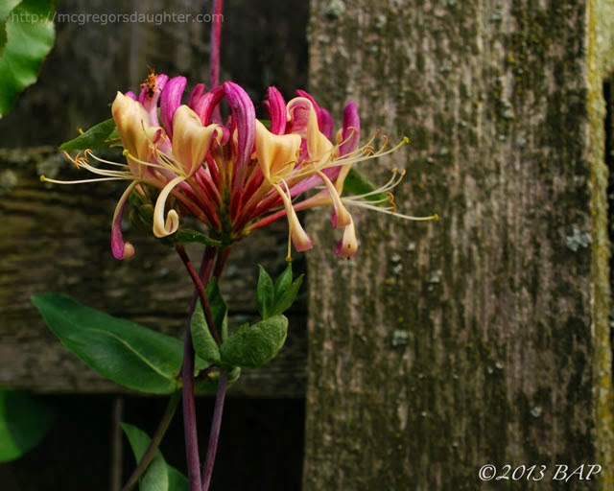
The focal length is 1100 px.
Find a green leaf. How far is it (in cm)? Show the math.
Position in the image: (114, 345)
Endpoints: (32, 299), (176, 378)
Size in the image = sqrt((176 - 32)^2 + (378 - 299)^2) = 164 px
Actual size: about 3.8 cm
Distance from the camera = focal length * actual size / size in the image = 1100 * 3.8 / 164 = 25.5 cm
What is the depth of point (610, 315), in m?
0.27
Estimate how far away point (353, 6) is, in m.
0.29
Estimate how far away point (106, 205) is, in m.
0.32
